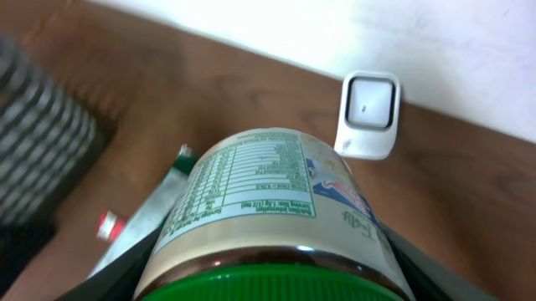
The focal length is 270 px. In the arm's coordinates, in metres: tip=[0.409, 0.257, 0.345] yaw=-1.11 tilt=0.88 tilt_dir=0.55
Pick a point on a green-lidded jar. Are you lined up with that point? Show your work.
Green-lidded jar: at (272, 237)
Spot straight below the gripper: (264, 248)
Offset right in the picture ≈ 0.006 m
Offset up in the picture ≈ -0.002 m
Picture right, in the arm's axes = (cos(yaw), sin(yaw)) = (cos(-1.11), sin(-1.11)) = (0.445, -0.896)
Picture up, in the arm's axes = (-sin(yaw), cos(yaw)) = (0.896, 0.445)
Move = offset right * picture right + offset up * picture up = 0.006 * (0.445, -0.896) + (-0.002) * (0.896, 0.445) = (0.001, -0.006) m
New position = tip + move = (0.409, 0.257) + (0.001, -0.006) = (0.410, 0.251) m
Distance to move = sqrt(0.001^2 + (-0.006)^2) = 0.006 m
Lined up (within 0.02 m)? 0.006 < 0.02, so yes
